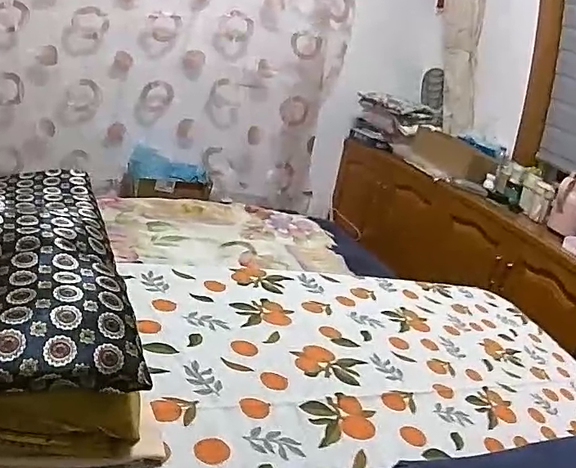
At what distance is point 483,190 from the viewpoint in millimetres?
1940

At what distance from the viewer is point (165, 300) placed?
405mm

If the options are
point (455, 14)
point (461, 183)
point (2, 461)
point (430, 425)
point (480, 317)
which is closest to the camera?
point (2, 461)

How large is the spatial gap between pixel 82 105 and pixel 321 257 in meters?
1.200

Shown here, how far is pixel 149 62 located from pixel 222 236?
1.042 m

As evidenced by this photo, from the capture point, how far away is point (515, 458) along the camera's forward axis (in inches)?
11.96

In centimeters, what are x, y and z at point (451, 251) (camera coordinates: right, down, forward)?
(62.4, 3.8, 187.0)

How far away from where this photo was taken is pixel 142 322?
14.24 inches

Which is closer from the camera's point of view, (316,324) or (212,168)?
(316,324)

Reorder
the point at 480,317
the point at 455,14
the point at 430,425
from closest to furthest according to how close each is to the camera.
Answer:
the point at 430,425 → the point at 480,317 → the point at 455,14

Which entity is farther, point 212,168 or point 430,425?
point 212,168

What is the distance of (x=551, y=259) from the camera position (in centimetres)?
147.8

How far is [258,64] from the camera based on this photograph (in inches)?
85.75

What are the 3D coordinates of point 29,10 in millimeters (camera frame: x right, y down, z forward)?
(-925, -959, 1708)

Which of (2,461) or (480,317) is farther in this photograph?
(480,317)

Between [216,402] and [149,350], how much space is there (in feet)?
0.213

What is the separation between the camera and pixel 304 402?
32.7 centimetres

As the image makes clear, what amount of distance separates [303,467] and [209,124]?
204.4 cm

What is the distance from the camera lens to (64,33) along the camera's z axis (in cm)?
180.2

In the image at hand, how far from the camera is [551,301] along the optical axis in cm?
145.2

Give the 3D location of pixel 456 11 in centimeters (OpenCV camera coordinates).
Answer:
(86.3, -109.4, 220.2)

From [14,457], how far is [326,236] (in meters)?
1.435

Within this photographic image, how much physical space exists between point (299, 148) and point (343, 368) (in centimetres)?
206.1
